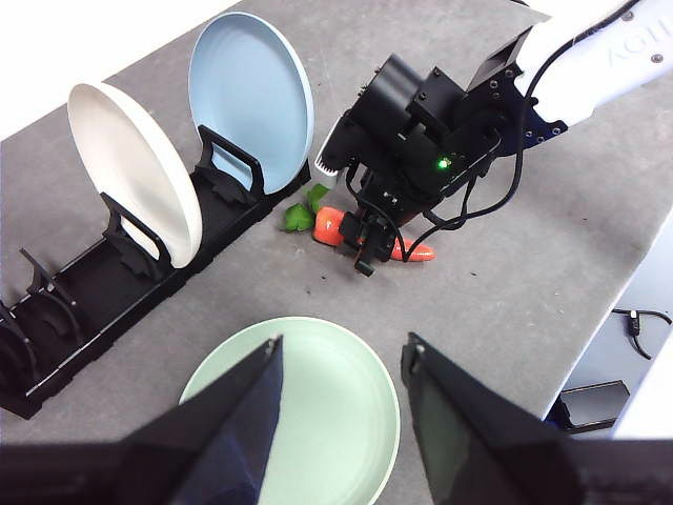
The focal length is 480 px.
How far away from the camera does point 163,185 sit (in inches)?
20.08

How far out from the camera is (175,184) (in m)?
0.410

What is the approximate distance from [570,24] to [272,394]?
0.988 feet

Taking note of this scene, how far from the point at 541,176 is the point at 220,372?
44.9cm

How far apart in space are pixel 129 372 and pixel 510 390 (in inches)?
14.81

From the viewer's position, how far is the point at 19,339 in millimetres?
486

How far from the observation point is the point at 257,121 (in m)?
0.565

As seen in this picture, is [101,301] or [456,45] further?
[456,45]

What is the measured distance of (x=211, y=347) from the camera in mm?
497

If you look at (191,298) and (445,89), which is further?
(191,298)

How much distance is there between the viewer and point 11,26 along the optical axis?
64.2 cm

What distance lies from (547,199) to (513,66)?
309mm

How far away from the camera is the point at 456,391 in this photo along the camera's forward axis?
0.095m

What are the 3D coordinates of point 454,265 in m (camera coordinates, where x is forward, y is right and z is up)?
(0.537, 0.124, -0.014)

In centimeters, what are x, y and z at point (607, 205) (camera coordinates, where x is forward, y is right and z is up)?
(57.3, 31.3, 5.7)

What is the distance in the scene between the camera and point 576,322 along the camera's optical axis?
49.0 cm

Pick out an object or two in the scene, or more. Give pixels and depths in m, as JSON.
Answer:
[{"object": "blue plate", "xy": [253, 100], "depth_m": 0.558}]

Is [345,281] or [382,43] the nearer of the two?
[345,281]
